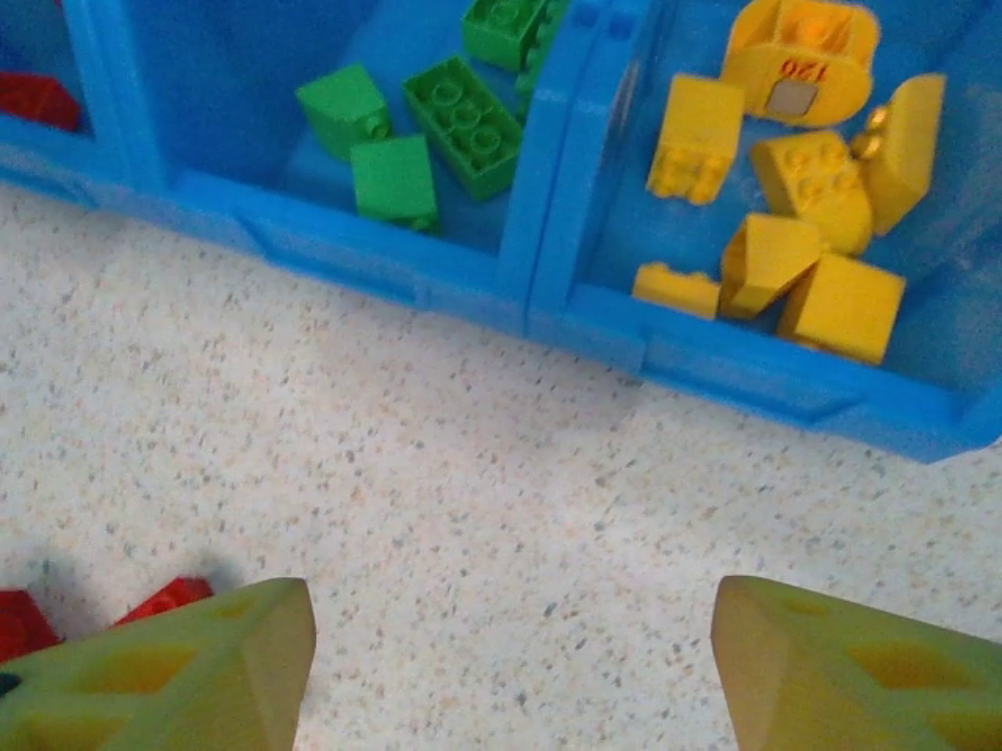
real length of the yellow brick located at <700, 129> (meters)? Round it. 0.05 m
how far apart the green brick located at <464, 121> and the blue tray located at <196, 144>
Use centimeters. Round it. 11 cm
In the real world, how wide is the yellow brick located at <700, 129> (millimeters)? 32 mm
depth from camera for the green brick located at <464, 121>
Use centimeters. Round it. 28 cm
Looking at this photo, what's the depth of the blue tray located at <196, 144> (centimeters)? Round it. 23 cm
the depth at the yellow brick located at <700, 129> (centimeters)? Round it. 25 cm
